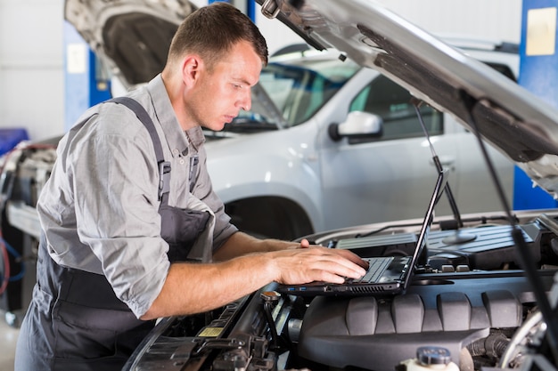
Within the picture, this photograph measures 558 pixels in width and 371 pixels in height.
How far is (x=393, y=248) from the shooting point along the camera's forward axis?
2031 mm

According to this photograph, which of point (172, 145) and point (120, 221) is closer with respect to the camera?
point (120, 221)

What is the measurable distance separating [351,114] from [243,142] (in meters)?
0.67

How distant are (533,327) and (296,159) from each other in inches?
99.4

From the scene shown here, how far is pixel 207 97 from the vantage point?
68.5 inches

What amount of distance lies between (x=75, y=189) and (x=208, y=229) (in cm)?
48

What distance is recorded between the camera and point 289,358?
1519 millimetres

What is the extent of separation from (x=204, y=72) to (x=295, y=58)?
2.74 m

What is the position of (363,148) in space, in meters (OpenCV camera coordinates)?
(0.49, -0.22, 4.04)

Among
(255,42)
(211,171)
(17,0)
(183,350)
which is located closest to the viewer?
(183,350)

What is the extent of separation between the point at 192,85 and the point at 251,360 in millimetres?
721

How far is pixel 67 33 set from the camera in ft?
21.1

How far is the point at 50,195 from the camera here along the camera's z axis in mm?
1740

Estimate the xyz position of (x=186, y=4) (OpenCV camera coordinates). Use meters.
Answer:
(-0.46, -0.91, 3.46)

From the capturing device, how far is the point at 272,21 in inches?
311

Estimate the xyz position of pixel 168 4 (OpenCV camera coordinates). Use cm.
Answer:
(-55, -91, 349)

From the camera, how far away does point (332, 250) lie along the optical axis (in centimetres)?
172

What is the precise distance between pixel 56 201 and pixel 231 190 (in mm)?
1826

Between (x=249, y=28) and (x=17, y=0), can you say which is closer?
(x=249, y=28)

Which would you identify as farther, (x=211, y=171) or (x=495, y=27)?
(x=495, y=27)

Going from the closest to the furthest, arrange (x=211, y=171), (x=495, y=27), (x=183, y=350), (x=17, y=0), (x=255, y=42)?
(x=183, y=350) → (x=255, y=42) → (x=211, y=171) → (x=495, y=27) → (x=17, y=0)

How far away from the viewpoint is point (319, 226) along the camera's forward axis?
3885 mm

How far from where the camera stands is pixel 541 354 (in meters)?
1.07
